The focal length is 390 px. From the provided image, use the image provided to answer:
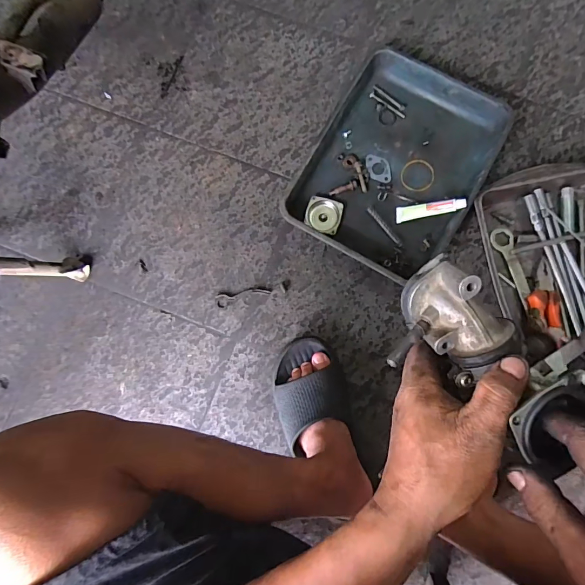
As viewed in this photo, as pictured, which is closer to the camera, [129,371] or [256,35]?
[129,371]

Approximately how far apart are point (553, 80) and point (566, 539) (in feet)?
2.629

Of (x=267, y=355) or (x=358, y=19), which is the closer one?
(x=267, y=355)

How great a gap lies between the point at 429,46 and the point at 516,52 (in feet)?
0.534

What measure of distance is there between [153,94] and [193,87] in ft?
0.241

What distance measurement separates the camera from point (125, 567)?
10.37 inches

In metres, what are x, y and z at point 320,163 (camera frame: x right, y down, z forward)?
(0.050, -0.221, 0.678)

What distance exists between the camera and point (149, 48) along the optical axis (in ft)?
2.477

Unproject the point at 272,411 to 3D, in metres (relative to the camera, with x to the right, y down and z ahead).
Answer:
(-0.032, 0.195, 0.621)

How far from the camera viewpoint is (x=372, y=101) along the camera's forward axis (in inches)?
27.82

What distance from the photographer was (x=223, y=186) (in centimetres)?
69.8

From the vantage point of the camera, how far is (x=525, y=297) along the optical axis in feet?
2.018

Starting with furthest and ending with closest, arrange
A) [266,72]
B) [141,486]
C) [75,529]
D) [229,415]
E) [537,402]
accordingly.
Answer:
[266,72]
[229,415]
[141,486]
[75,529]
[537,402]

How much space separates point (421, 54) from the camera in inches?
29.02

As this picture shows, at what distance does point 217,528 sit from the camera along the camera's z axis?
32.5 centimetres

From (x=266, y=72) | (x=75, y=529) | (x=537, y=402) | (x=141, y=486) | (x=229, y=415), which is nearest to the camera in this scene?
(x=537, y=402)

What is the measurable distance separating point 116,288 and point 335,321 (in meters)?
0.374

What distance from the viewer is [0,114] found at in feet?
1.325

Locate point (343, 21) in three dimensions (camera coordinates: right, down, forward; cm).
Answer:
(9.8, -50.8, 75.4)

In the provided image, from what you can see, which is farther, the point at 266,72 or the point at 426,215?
the point at 266,72

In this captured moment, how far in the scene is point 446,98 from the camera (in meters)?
0.685

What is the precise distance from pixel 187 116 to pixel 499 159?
0.567 metres

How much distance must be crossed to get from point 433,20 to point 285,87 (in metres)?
0.314
